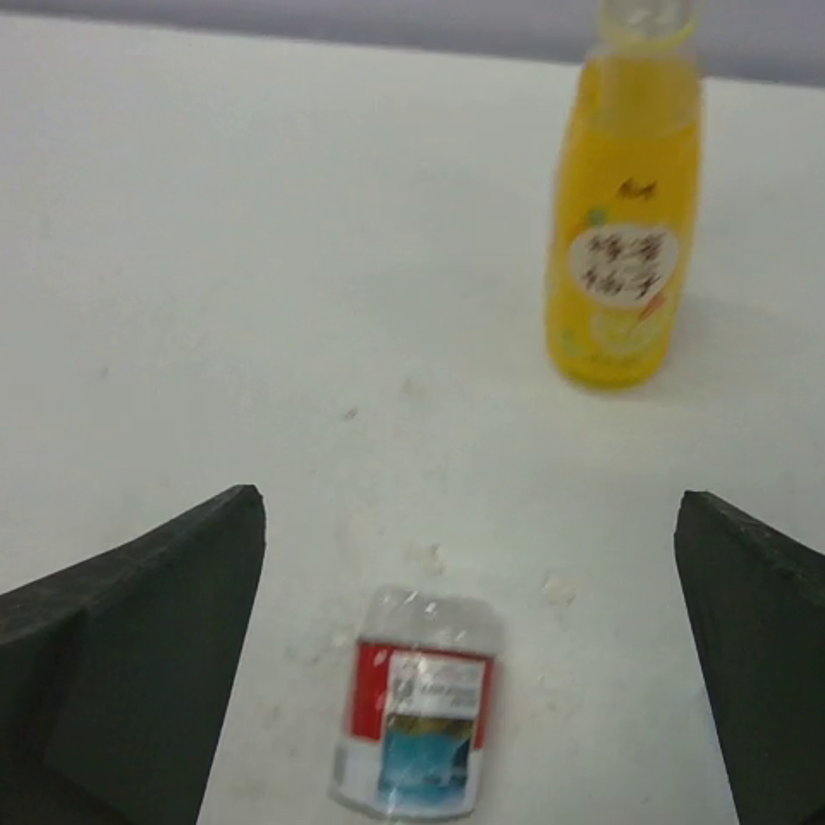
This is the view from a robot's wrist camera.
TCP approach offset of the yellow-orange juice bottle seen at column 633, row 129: 157 mm
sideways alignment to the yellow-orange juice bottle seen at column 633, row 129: 55 mm right
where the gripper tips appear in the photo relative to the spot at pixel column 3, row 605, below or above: above
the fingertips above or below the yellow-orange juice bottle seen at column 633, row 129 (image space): below
